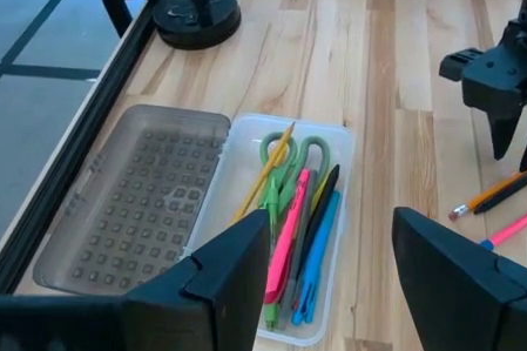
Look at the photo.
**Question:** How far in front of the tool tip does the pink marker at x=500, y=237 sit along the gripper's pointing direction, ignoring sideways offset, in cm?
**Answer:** 21.7 centimeters

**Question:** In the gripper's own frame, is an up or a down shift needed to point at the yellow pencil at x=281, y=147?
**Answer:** down

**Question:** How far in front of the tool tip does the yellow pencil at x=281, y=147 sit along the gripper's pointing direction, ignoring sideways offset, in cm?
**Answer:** 28.8 centimeters

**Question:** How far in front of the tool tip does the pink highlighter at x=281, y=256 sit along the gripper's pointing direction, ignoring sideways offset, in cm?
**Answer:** 18.6 centimeters

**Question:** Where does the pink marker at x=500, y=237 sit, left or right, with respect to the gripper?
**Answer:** right

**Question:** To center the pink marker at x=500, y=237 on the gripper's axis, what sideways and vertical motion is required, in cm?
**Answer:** right by 18.1 centimeters, then down by 13.6 centimeters

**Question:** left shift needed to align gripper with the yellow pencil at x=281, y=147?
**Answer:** yes

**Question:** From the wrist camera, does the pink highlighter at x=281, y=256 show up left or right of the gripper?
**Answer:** left

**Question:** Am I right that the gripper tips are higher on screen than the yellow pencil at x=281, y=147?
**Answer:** no

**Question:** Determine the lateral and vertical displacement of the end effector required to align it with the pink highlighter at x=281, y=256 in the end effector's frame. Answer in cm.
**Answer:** left by 2.6 centimeters, then down by 13.6 centimeters

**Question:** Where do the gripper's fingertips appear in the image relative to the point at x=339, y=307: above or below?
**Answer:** above

